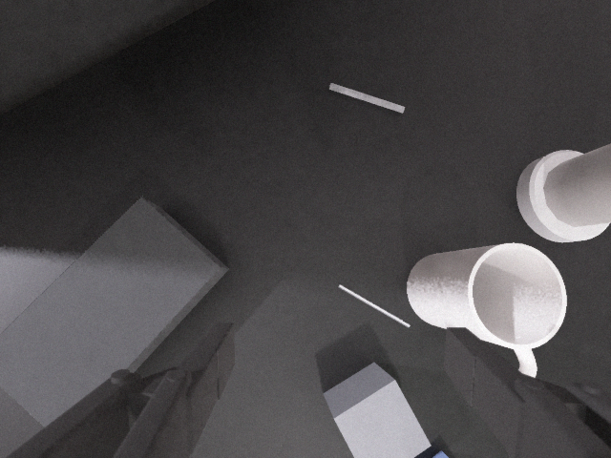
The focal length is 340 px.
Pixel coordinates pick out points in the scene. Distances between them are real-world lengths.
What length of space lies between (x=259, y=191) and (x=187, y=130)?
8.9cm

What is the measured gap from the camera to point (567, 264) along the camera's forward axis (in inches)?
13.16

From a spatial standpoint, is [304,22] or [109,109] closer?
[109,109]

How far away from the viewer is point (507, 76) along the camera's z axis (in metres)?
0.36

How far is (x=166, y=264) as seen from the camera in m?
0.25

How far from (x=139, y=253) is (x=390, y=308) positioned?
0.22 m

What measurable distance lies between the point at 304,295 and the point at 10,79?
1.065ft

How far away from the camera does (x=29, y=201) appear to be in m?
0.29

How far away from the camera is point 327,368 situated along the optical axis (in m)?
0.30

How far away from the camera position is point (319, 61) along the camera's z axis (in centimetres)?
34.0

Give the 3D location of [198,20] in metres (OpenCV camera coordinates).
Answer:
(-0.106, -0.206, 0.334)

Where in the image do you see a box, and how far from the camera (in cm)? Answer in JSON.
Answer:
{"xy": [105, 311], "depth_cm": 24.5}

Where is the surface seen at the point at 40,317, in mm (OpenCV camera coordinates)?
(-188, 63, 240)

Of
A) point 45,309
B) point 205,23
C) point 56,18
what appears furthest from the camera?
point 205,23

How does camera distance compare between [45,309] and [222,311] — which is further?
[222,311]

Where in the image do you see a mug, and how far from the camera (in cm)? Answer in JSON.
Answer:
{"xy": [500, 296], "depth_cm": 28.2}

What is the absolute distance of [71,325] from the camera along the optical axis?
241 millimetres

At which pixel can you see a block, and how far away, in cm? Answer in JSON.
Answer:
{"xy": [375, 416], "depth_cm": 24.6}

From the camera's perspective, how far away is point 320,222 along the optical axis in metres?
0.32

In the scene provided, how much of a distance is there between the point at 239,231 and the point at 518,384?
251mm
